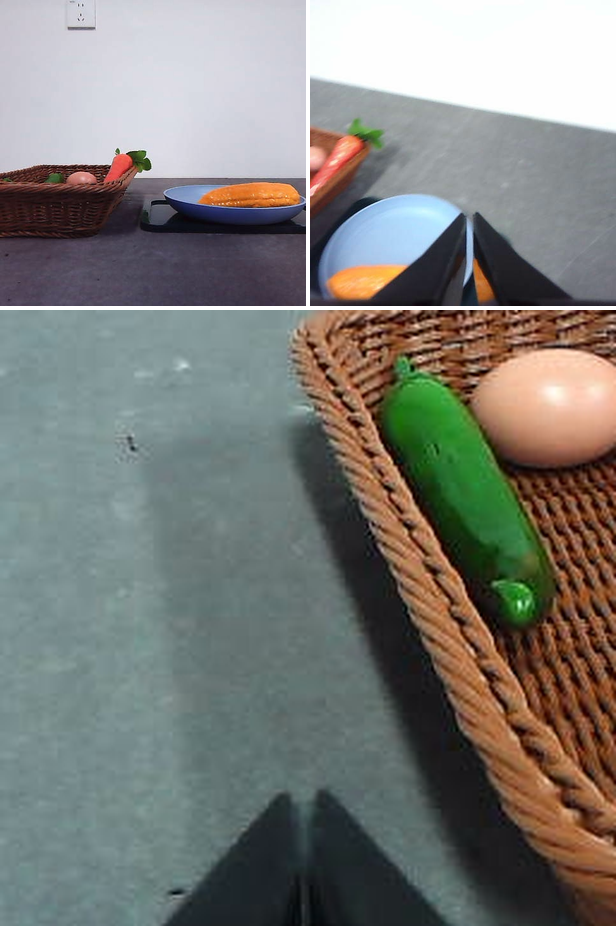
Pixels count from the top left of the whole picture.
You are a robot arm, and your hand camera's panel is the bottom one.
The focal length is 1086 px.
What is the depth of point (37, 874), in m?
0.276
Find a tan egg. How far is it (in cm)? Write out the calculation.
Position in the image: (552, 404)
Opposite edges: (553, 349), (553, 466)
Size in pixels = 466 - 349 = 117 px
Real size: about 4.3 cm
Distance from the camera = focal length * real size / size in pixels = 1086 * 4.3 / 117 = 39.9 cm
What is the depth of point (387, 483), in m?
0.303
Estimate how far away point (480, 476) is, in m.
0.352
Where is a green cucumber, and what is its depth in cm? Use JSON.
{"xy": [468, 490], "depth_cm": 34.8}
